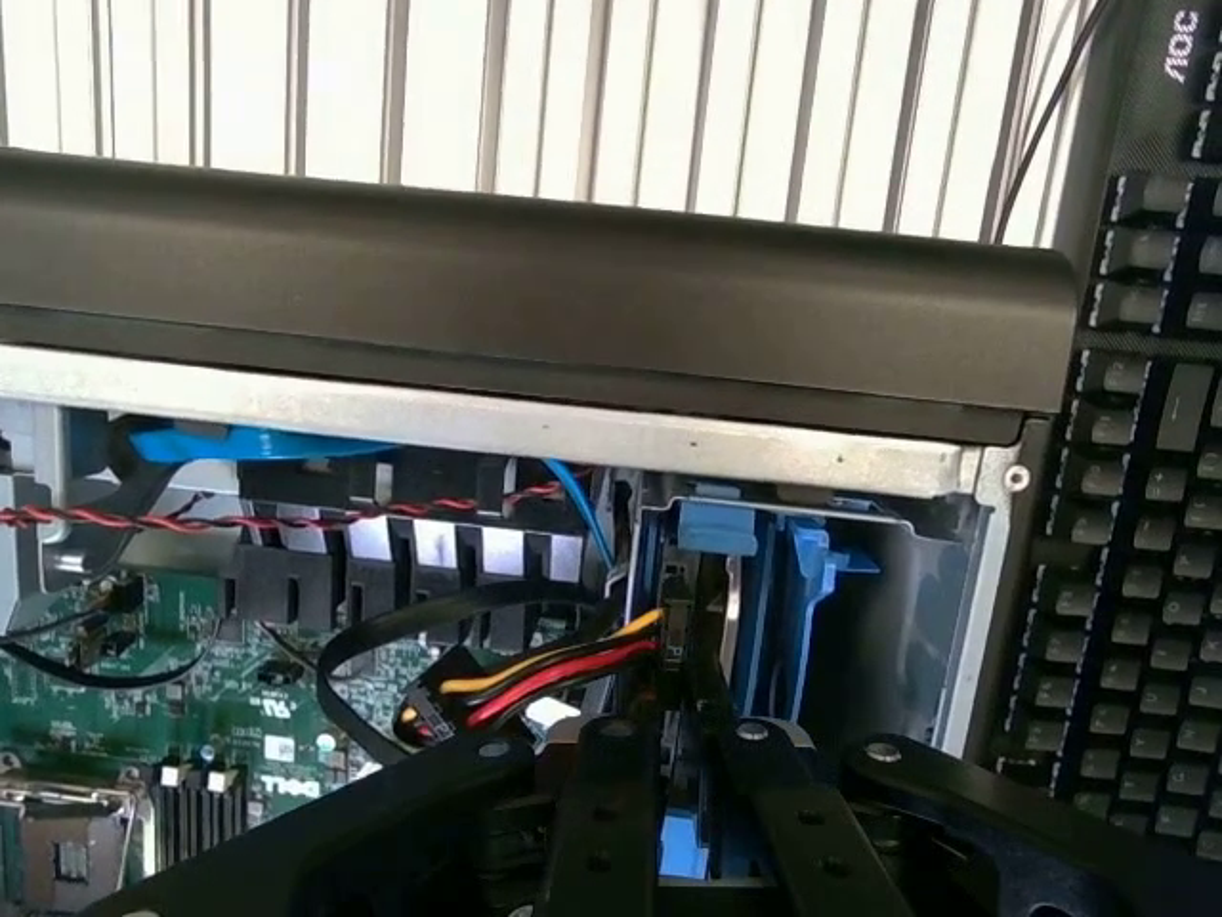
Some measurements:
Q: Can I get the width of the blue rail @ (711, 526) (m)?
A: about 0.010 metres
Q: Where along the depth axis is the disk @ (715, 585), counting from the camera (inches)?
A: about 6.7 inches
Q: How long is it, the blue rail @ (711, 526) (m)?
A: about 0.017 metres
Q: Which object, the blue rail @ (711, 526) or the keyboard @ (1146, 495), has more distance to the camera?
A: the keyboard
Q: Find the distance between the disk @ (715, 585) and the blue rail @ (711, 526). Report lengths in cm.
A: about 1.7 centimetres
